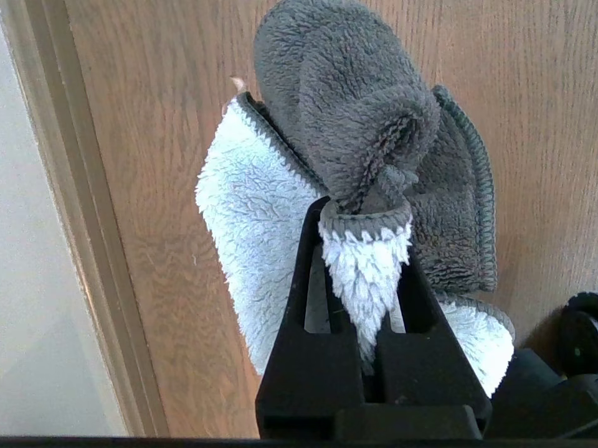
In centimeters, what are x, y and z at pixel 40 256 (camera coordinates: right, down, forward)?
(-24.5, 3.1, 39.5)

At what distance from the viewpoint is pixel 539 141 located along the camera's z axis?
1.443 ft

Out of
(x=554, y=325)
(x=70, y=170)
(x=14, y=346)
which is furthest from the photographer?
(x=554, y=325)

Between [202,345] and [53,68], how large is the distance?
378mm

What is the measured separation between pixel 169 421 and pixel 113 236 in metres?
0.332

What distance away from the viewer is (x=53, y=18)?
1.287ft

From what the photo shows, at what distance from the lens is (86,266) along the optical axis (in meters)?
0.451

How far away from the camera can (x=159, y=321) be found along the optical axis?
1.834ft

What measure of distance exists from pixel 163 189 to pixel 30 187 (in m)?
0.133

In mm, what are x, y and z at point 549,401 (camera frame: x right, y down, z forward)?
(227, 161, 354)

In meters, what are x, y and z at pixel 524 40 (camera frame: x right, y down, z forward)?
(0.226, -0.184, 0.401)

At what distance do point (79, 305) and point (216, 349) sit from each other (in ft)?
0.644

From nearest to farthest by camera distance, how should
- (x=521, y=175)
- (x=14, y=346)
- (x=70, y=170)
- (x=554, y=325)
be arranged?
(x=14, y=346) → (x=70, y=170) → (x=521, y=175) → (x=554, y=325)

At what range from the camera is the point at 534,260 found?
19.62 inches

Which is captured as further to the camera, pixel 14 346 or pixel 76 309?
pixel 76 309

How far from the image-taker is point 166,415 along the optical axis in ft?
2.083

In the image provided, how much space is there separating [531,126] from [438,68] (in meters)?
0.123

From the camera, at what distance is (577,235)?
481 mm

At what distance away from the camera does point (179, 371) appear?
596mm

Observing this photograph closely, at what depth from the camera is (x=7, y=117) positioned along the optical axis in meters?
0.353

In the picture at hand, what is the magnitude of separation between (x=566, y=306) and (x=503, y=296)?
0.080 m

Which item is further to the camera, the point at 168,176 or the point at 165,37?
the point at 168,176
